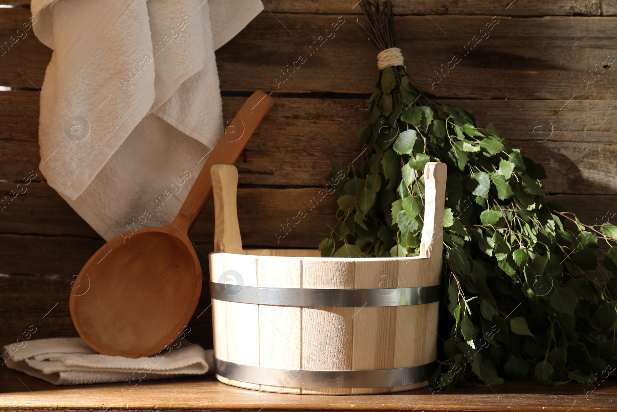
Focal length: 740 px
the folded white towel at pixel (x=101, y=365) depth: 35.9 inches
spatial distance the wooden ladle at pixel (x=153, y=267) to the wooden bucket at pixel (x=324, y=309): 12.0 inches
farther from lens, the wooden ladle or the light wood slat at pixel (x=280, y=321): the wooden ladle
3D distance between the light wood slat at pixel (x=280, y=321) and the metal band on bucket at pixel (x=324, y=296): 2.3 inches
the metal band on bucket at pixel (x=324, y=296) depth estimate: 32.5 inches
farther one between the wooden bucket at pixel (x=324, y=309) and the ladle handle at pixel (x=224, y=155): the ladle handle
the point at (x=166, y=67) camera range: 39.7 inches
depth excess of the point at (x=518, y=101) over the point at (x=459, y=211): 5.8 inches
